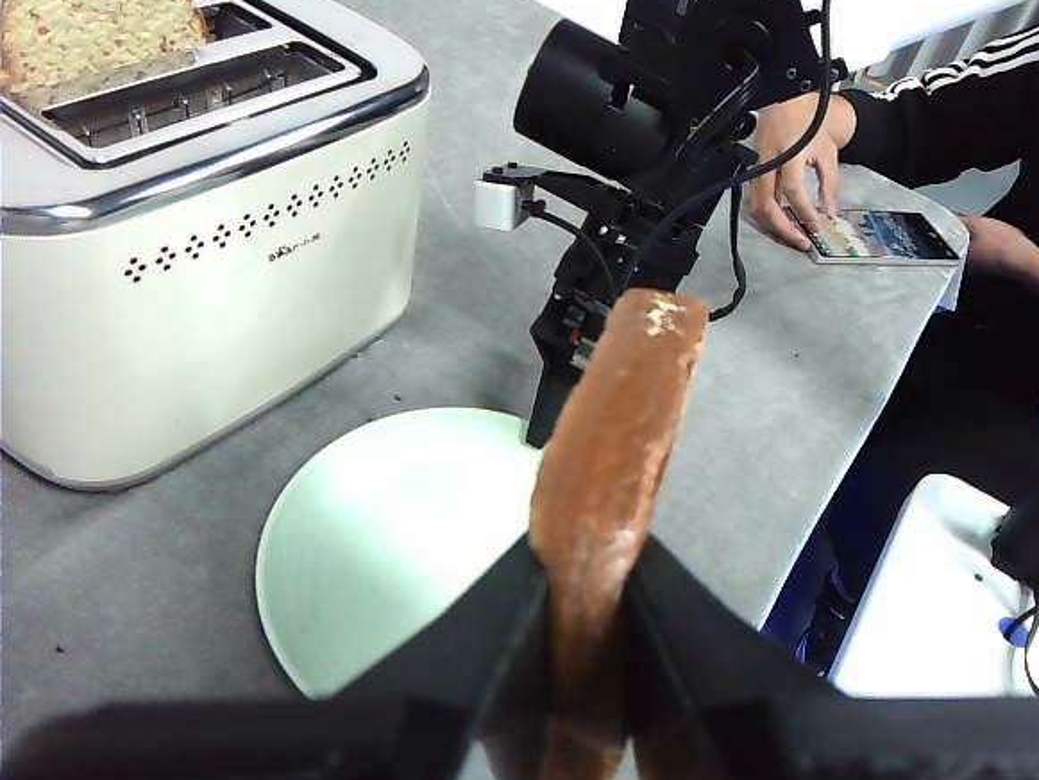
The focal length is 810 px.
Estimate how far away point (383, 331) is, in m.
0.536
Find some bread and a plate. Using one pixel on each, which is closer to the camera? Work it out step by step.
Bread: pixel (610, 448), depth ≈ 10.6 cm
Plate: pixel (406, 508), depth ≈ 44.7 cm
Compare the depths: 10.6 < 44.7
Answer: bread
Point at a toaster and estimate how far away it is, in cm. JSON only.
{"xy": [208, 215], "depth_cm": 34.6}
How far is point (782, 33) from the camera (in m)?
0.362
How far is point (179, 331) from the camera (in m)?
0.371
